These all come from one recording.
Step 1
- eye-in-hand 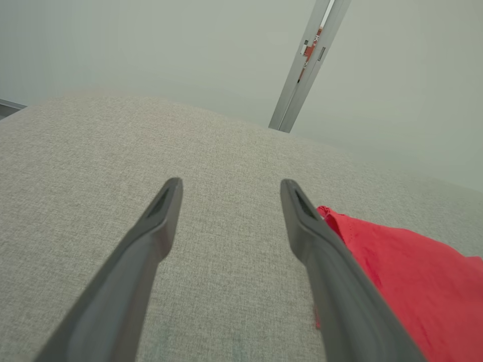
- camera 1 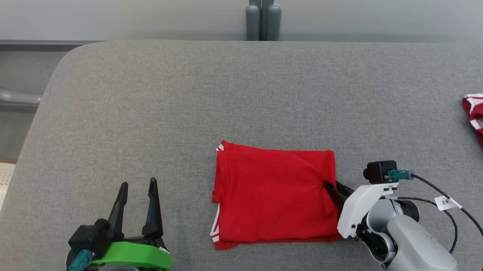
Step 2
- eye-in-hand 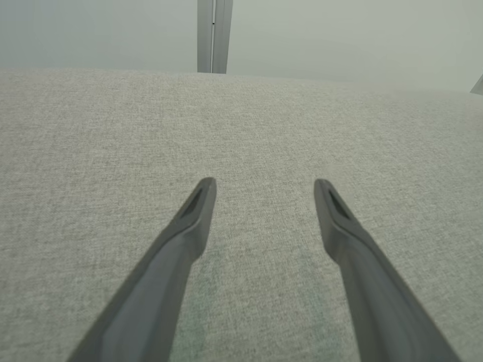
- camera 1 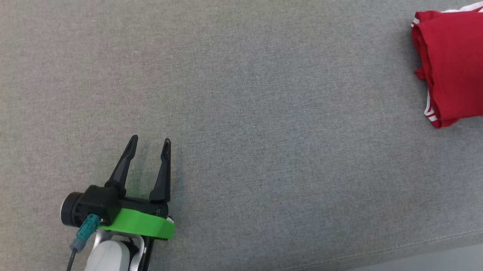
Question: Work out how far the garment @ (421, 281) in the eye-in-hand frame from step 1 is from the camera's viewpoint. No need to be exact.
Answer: 208 millimetres.

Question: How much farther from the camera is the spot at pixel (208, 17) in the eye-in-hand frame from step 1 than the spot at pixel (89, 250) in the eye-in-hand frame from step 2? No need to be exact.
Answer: 485 millimetres.

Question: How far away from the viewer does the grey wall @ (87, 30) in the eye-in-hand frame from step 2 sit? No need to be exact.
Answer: 497 millimetres.

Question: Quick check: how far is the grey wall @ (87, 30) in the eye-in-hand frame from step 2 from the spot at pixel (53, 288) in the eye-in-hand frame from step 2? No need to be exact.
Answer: 577 millimetres.

